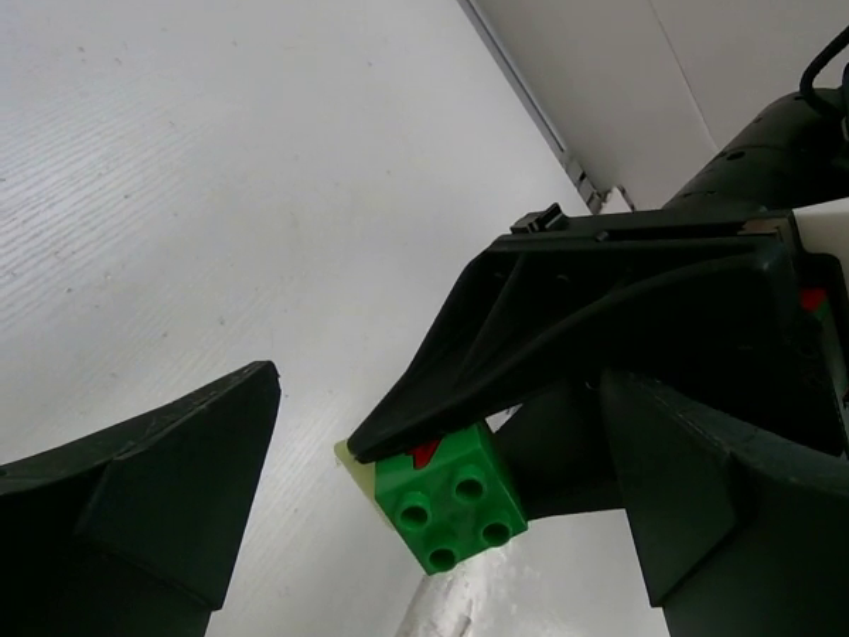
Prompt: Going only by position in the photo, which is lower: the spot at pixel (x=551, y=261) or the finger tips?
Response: The finger tips

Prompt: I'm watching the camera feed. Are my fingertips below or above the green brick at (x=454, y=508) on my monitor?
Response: Above

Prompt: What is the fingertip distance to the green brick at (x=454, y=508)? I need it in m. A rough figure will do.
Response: Approx. 0.04 m

